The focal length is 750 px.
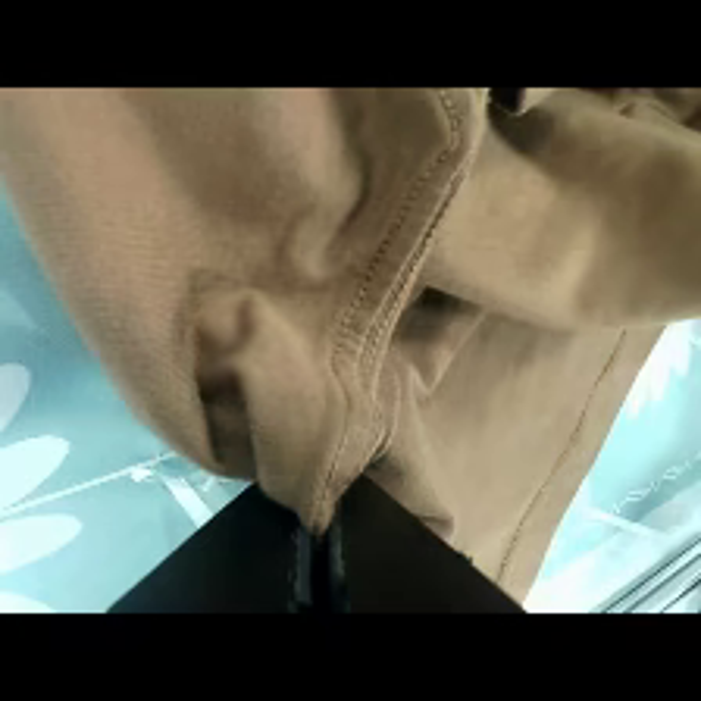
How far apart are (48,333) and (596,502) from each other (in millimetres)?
264

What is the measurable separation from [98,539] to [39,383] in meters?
0.044

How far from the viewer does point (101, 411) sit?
0.160m

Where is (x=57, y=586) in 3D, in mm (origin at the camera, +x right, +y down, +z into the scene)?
(-61, 51, 171)

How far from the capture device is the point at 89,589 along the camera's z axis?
177mm

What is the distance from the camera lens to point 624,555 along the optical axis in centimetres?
37.8

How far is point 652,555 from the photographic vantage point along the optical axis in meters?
0.403

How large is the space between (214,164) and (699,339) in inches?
10.84

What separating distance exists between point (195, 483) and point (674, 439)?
0.267 m

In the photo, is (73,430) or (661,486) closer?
(73,430)

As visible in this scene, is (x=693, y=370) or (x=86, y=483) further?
(x=693, y=370)

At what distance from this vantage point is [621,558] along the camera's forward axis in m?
0.377

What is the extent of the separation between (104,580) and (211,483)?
3.3 cm

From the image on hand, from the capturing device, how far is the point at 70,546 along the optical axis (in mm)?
169

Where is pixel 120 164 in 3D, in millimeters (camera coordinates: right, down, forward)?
(-34, -33, 125)

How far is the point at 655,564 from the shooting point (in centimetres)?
41.2

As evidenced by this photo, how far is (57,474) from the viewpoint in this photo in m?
0.159

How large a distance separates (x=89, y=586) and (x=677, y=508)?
32.9 centimetres

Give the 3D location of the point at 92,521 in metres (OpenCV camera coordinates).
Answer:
(-0.053, 0.036, 0.169)

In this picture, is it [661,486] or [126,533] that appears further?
[661,486]

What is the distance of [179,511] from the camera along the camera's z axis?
18.4 centimetres
